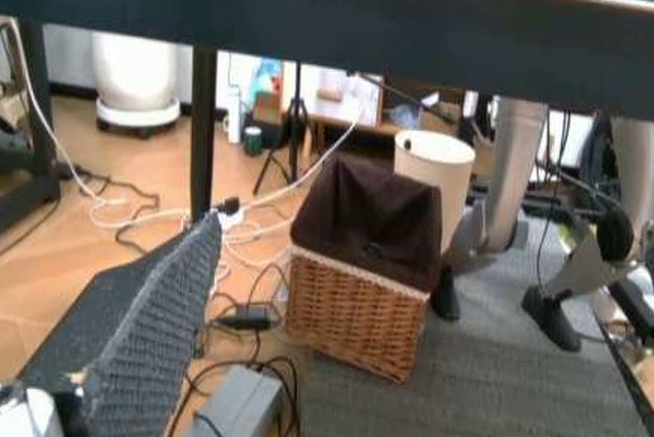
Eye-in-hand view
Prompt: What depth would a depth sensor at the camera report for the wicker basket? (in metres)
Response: 1.045 m.

